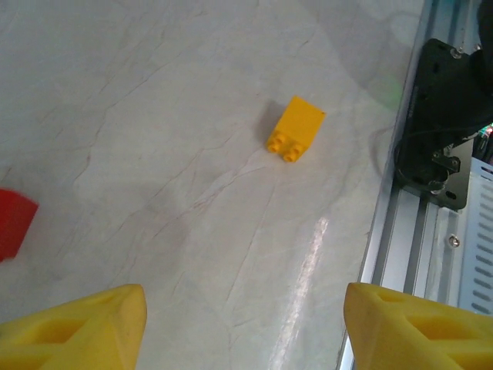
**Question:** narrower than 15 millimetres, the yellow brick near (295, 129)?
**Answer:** Nope.

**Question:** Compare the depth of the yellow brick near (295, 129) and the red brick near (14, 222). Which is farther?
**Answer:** The yellow brick.

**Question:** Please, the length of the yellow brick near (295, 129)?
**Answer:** 49 millimetres.

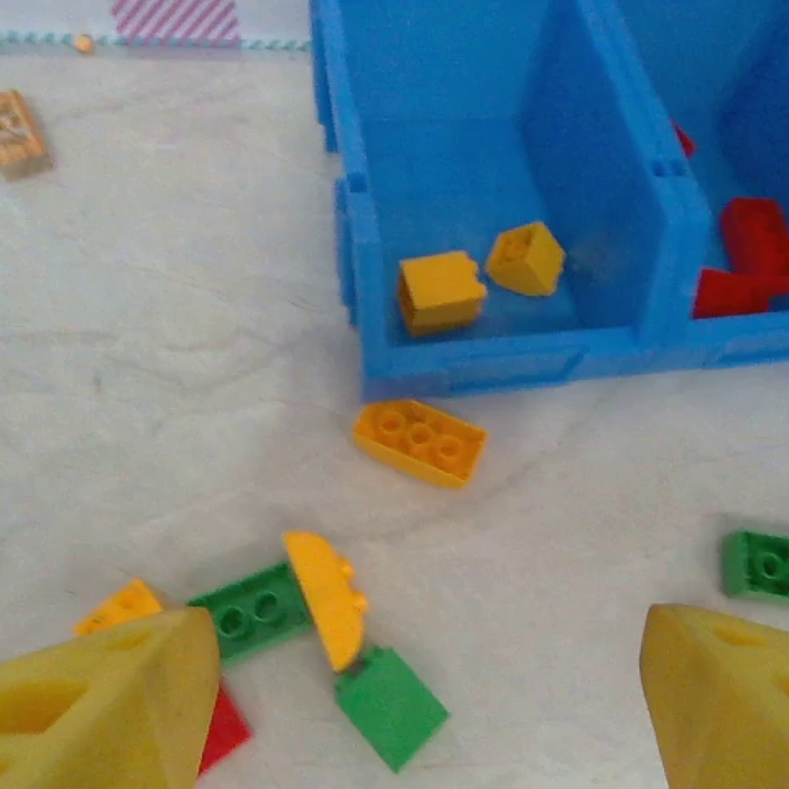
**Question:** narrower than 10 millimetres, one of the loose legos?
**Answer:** Nope.

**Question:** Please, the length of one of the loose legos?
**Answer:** 64 millimetres.

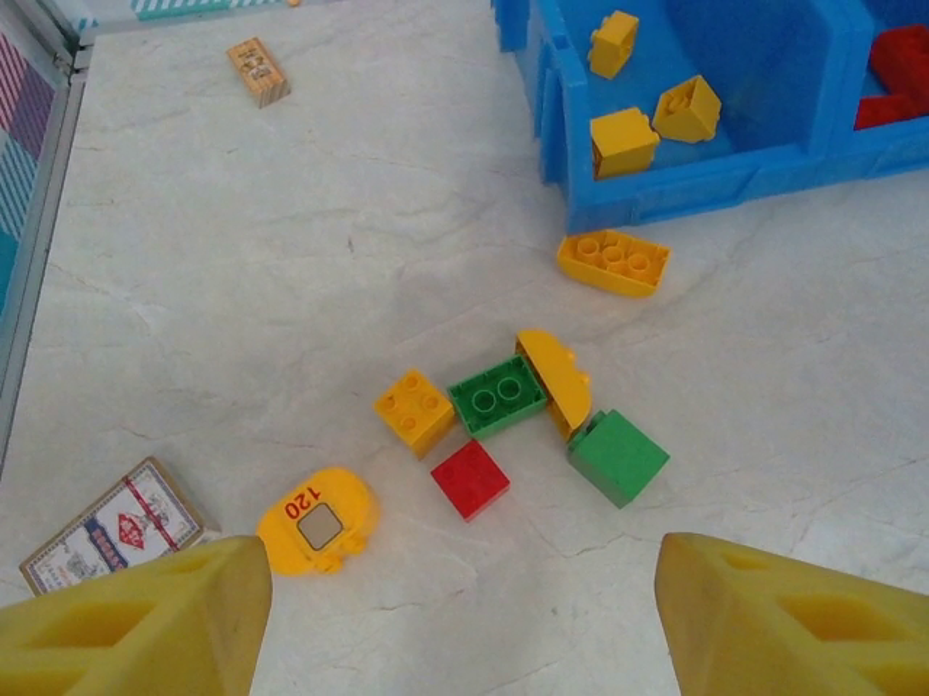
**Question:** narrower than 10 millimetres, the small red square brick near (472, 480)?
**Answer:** Nope.

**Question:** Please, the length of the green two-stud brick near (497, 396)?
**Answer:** 50 millimetres.

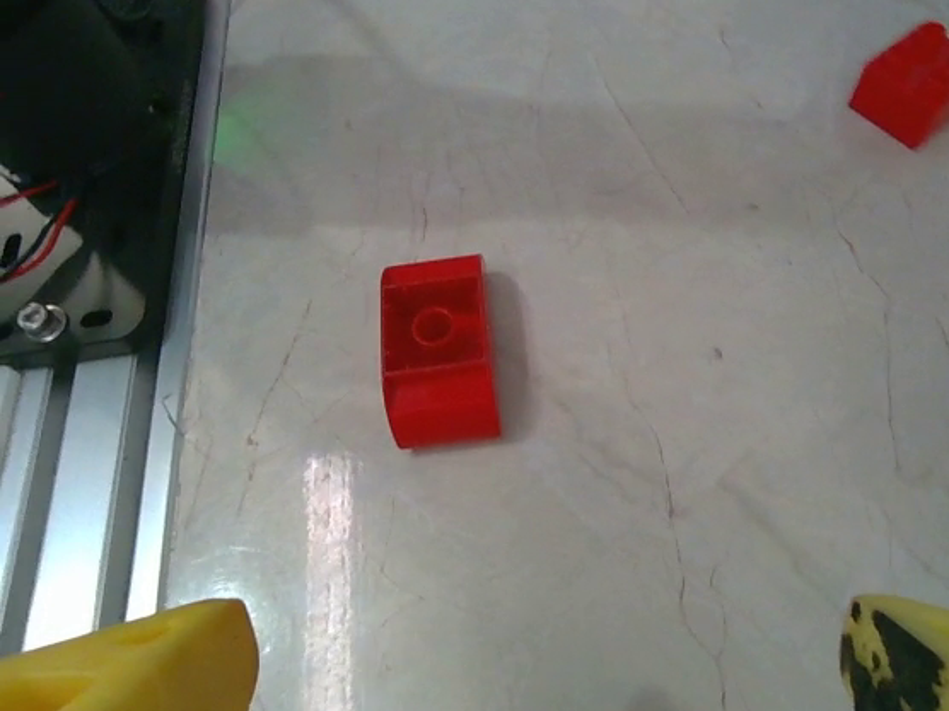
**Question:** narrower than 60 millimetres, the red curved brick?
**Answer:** Yep.

